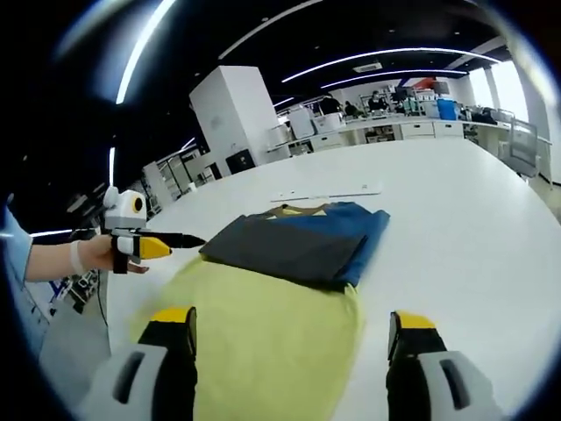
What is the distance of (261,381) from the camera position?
120 millimetres

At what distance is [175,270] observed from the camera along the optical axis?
355mm

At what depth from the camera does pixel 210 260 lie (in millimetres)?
330

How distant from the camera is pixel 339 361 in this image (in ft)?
0.39

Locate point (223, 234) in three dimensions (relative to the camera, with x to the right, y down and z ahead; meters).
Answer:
(-0.145, 0.024, 0.385)

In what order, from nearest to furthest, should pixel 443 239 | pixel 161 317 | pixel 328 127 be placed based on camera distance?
pixel 161 317 < pixel 443 239 < pixel 328 127

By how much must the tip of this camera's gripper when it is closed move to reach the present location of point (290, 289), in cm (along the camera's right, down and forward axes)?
(-1.0, 2.4, 8.3)

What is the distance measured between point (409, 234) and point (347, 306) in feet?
0.46

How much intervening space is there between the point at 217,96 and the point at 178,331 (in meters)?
3.27

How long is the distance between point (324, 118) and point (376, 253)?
225.7 cm

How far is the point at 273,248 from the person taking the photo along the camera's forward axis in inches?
11.46

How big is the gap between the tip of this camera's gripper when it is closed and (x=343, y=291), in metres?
0.07

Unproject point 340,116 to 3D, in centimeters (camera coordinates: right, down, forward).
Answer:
(66.9, -141.4, 207.6)

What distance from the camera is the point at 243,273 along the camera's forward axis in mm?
267

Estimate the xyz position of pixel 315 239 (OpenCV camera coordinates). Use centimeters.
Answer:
(3.8, 2.4, 27.4)

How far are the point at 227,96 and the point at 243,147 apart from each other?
3.003 feet

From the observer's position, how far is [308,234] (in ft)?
0.95

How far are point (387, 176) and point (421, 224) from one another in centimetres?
20.9

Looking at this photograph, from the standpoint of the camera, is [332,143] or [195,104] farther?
[195,104]

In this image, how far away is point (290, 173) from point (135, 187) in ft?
18.72

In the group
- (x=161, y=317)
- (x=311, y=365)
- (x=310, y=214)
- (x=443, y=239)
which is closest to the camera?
(x=161, y=317)

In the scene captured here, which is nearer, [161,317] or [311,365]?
[161,317]

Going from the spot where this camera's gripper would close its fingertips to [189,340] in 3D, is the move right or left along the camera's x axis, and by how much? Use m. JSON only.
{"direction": "left", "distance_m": 0.061}

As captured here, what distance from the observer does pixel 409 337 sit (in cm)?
6.1

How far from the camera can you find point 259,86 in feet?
8.34

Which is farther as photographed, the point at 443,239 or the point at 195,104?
the point at 195,104

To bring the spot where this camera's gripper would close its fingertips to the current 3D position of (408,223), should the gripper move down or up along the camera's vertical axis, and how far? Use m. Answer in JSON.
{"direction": "up", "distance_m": 0.056}
